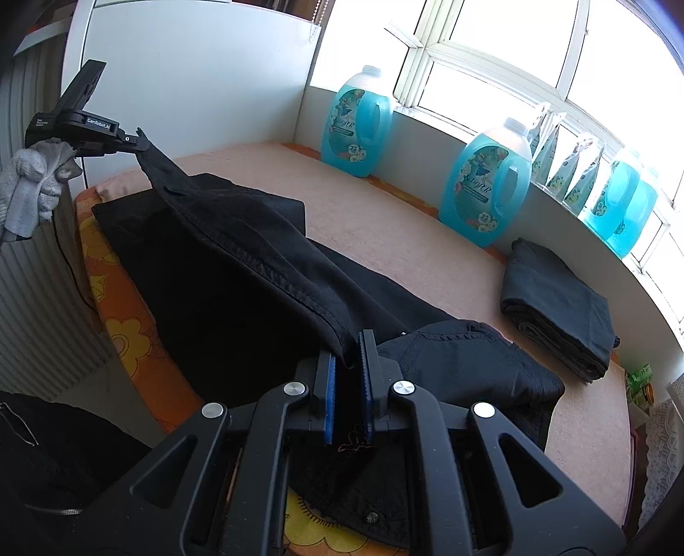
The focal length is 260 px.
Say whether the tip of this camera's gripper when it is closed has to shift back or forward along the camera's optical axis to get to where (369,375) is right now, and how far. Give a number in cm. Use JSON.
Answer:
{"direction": "back", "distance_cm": 4.5}

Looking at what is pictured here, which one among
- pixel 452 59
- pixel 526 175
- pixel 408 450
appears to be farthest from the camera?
pixel 452 59

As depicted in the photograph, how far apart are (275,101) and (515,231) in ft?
2.06

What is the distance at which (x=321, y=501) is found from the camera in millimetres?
130

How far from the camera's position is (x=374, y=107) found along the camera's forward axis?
51.9 centimetres

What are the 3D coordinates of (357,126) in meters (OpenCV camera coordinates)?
(0.033, -0.338, 0.549)

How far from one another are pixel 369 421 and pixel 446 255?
401mm

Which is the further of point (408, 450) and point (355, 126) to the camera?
point (355, 126)

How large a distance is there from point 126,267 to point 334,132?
1.758 feet

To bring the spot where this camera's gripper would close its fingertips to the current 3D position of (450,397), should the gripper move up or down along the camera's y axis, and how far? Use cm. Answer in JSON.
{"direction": "down", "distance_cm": 3.4}

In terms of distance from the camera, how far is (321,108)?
62.4cm

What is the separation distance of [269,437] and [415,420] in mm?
38

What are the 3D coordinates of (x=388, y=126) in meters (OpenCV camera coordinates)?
(0.109, -0.346, 0.554)

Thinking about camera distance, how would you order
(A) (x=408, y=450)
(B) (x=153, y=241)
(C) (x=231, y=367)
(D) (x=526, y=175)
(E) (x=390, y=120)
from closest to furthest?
(A) (x=408, y=450), (C) (x=231, y=367), (B) (x=153, y=241), (D) (x=526, y=175), (E) (x=390, y=120)

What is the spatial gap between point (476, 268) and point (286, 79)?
58.1cm

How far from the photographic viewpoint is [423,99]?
0.94 metres

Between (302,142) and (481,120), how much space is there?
0.76 meters

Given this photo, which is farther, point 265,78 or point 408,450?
point 265,78

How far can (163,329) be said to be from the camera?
7.43 inches

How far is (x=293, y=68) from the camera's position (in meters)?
0.48

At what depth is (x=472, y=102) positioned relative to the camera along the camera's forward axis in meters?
0.84

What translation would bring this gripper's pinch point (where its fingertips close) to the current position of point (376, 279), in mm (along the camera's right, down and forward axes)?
(38, -29, 175)

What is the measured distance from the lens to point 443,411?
0.227 ft

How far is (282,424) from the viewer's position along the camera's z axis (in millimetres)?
61

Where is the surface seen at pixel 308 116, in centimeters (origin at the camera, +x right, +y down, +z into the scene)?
(-9.6, -44.3, 65.4)

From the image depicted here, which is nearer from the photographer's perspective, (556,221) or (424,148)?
(556,221)

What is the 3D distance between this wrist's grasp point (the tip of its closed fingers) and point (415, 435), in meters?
0.07
